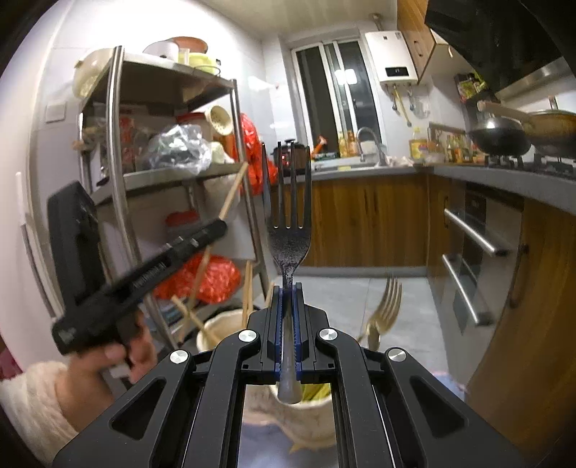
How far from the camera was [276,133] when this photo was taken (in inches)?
74.31

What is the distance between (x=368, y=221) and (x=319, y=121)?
1186mm

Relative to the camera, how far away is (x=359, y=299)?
132.8 centimetres

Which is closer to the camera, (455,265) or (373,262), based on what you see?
(455,265)

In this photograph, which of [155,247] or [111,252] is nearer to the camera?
[111,252]

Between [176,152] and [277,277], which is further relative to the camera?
[277,277]

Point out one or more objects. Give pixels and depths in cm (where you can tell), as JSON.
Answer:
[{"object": "chopstick holder", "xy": [223, 328], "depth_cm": 24.4}, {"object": "gold fork", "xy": [383, 310]}, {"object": "dark metal fork", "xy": [291, 230]}, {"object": "blue cloth", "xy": [259, 446]}, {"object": "metal shelf rack", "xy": [119, 179], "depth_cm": 38.4}]

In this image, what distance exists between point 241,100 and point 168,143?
1.21 metres

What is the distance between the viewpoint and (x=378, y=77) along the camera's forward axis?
1.38m

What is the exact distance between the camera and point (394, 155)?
64.92 inches

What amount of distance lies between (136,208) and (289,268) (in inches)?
35.22

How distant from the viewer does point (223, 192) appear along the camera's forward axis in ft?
3.17

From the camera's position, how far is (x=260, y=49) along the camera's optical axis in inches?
63.00

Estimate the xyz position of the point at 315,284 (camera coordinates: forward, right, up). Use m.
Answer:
(1.622, 0.199, -0.344)

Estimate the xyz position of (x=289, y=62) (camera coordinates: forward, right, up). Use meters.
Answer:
(1.743, 0.008, 1.791)

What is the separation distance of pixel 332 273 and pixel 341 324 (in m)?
0.55

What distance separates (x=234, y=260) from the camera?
0.98m

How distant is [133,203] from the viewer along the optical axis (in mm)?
733
